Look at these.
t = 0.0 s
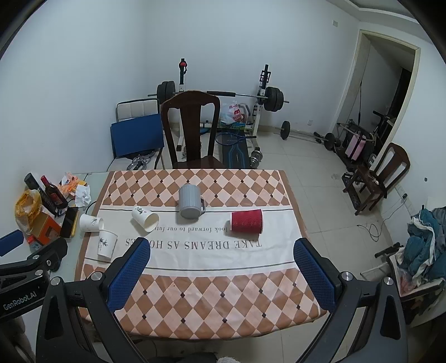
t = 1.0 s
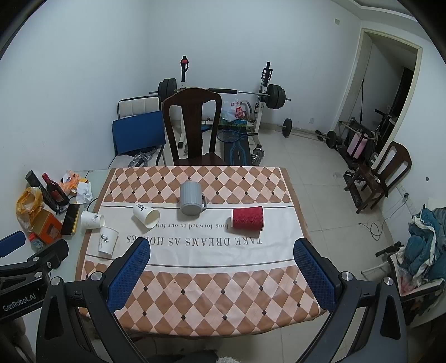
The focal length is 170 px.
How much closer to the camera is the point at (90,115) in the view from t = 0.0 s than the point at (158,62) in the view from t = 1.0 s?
0.825 m
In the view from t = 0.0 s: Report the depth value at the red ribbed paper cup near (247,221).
0.561 m
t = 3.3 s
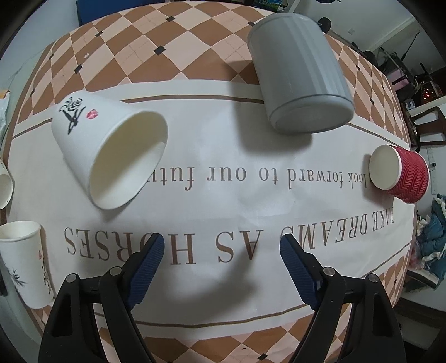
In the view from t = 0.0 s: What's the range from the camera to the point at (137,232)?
0.564 m
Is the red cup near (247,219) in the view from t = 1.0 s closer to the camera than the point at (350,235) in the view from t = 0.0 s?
Yes
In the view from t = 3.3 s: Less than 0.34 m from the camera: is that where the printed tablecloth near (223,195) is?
Yes
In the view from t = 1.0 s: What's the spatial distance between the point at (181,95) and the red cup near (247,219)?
0.929 m
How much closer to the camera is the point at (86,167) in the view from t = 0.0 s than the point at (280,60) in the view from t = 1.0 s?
0.861 m
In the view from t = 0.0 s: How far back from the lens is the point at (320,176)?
1.999 m
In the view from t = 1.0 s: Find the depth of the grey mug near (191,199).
0.584 m
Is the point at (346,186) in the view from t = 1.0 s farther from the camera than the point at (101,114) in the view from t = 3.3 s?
Yes
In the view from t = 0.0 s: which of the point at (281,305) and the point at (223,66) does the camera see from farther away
The point at (223,66)
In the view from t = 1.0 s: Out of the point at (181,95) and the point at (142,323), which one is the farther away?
The point at (181,95)
